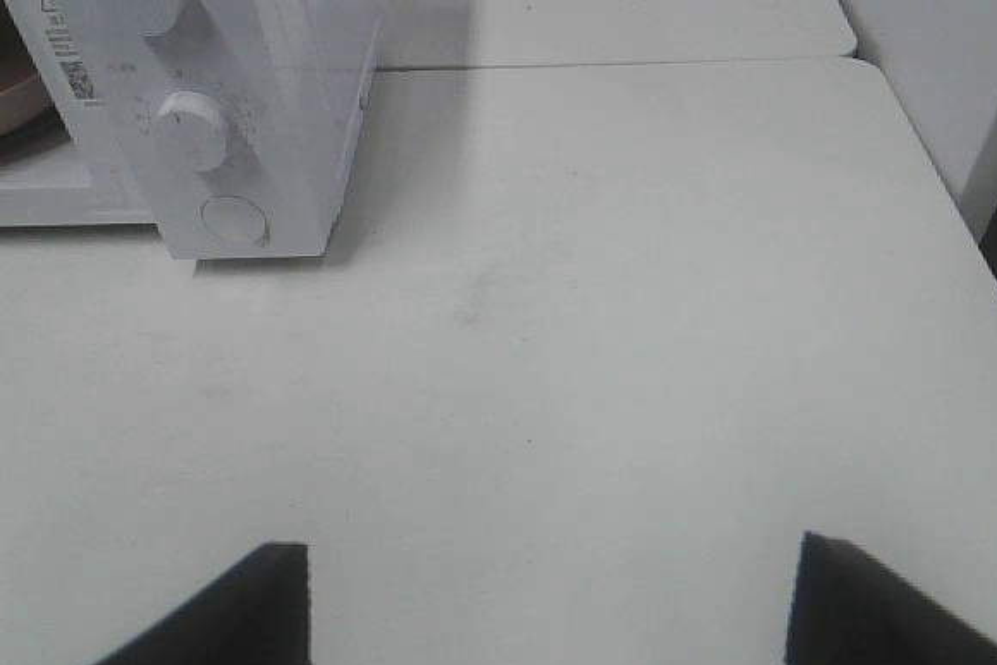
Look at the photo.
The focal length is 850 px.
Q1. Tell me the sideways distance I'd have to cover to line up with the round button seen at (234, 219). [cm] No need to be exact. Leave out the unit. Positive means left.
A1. 17

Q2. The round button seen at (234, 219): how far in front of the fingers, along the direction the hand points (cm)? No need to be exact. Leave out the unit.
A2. 40

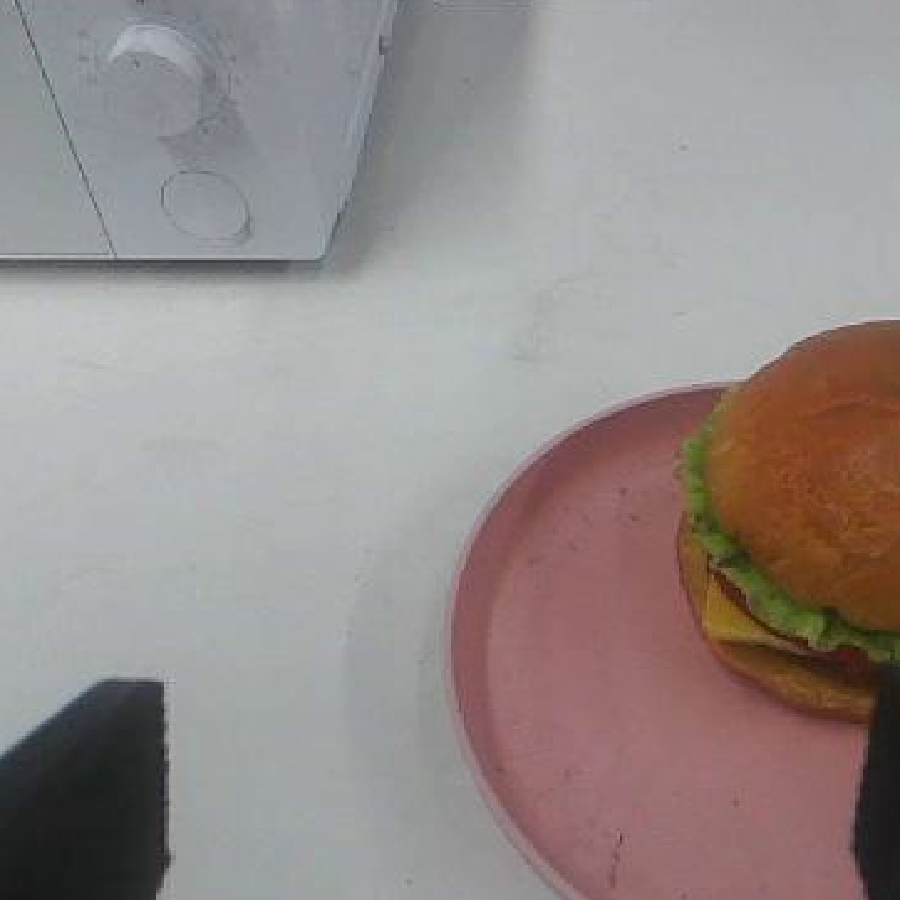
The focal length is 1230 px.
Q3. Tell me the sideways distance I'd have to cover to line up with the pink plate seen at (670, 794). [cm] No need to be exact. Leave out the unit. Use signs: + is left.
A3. -5

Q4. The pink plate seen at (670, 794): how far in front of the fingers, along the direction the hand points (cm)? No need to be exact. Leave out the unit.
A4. 21

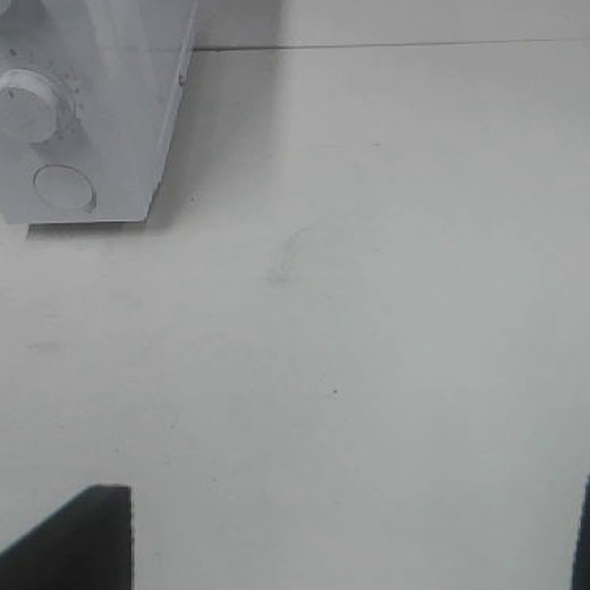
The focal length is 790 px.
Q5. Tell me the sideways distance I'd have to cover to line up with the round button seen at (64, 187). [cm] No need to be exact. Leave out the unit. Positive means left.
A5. 17

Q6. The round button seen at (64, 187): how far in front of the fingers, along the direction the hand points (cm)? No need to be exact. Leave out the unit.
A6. 40

